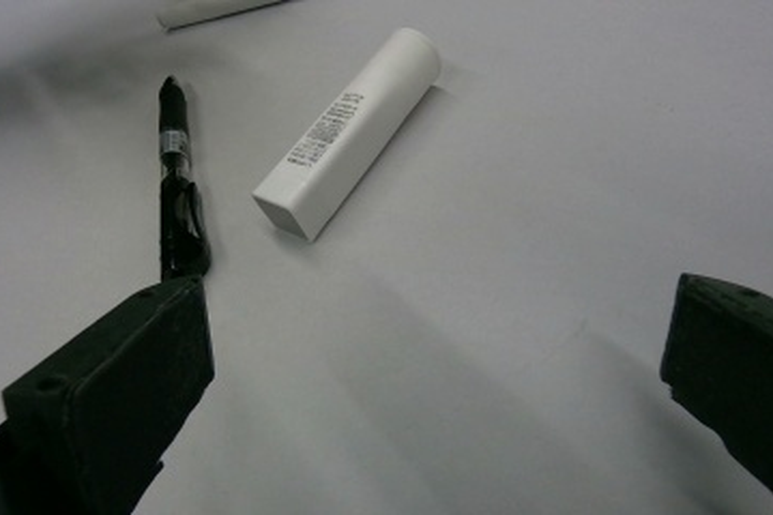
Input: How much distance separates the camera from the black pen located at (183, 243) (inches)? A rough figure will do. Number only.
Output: 6
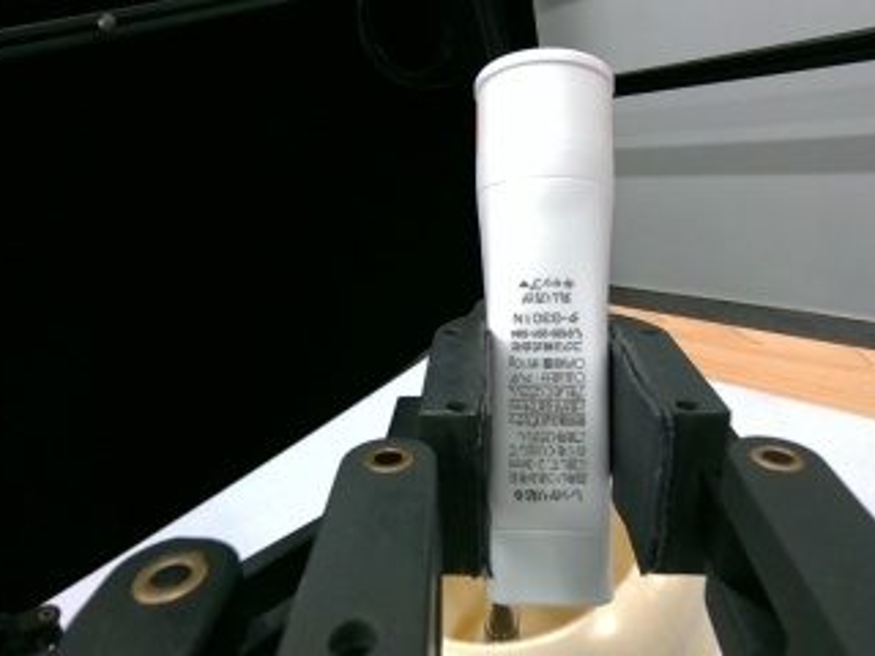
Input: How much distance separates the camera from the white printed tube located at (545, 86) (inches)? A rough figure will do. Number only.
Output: 3
